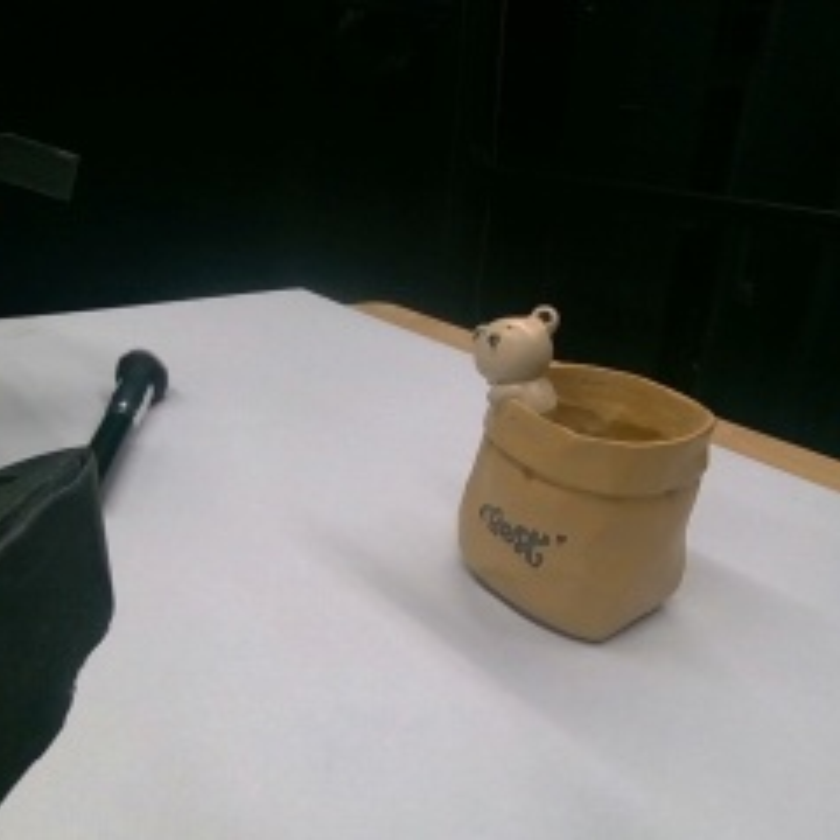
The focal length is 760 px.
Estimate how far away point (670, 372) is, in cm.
165.4
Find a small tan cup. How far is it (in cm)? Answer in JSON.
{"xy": [586, 470], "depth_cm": 24.2}
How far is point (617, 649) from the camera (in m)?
0.265
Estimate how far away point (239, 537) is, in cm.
31.5
